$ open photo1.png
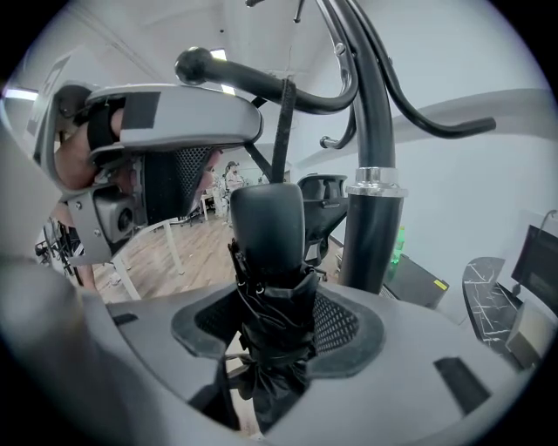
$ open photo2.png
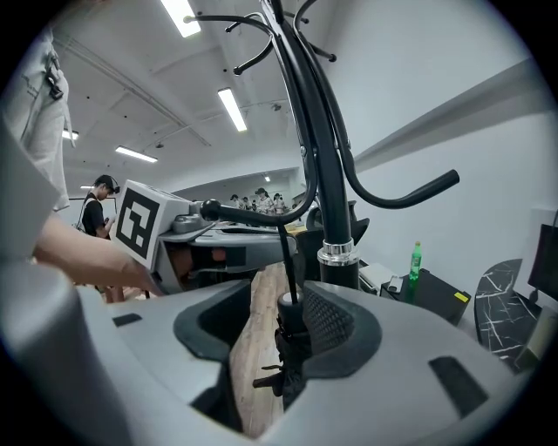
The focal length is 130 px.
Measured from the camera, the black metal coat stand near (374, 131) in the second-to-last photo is 76mm away.
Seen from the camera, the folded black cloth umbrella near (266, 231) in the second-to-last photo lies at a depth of 86mm.
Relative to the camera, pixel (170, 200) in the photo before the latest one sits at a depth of 92mm.
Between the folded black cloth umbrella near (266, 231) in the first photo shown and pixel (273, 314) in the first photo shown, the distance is 64mm.
